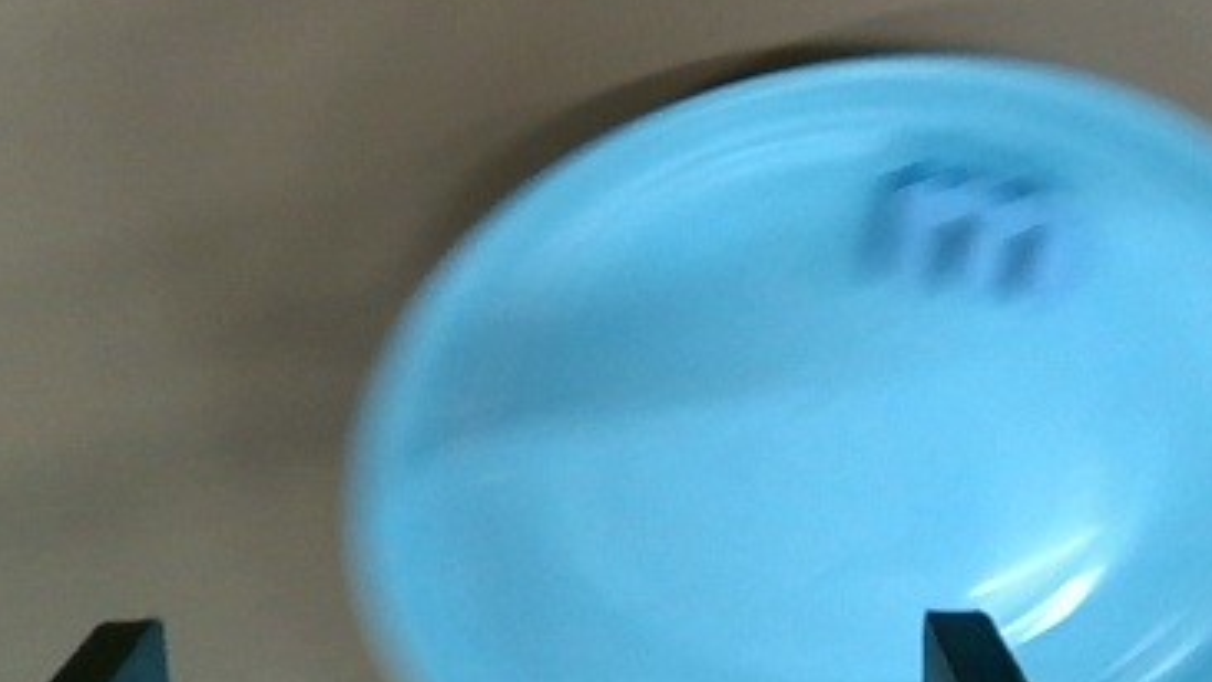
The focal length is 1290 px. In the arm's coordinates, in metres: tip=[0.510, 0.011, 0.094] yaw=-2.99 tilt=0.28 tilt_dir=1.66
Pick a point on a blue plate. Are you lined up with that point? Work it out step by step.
Blue plate: at (862, 345)
Spot straight below the gripper: (576, 296)
Offset right in the picture ≈ 0.057 m
Offset up in the picture ≈ -0.013 m
Picture right, in the arm's axes = (cos(yaw), sin(yaw)) = (cos(-2.99), sin(-2.99)) = (-0.989, -0.151)
Picture up, in the arm's axes = (-sin(yaw), cos(yaw)) = (0.151, -0.989)
Move = offset right × picture right + offset up × picture up = 0.057 × (-0.989, -0.151) + (-0.013) × (0.151, -0.989) = (-0.058, 0.004) m
New position = tip + move = (0.510, 0.011) + (-0.058, 0.004) = (0.452, 0.015) m
Length of the move = √((-0.058)² + 0.004²) = 0.058 m
Lined up (within 0.02 m)? 0.058 ≥ 0.02, so no
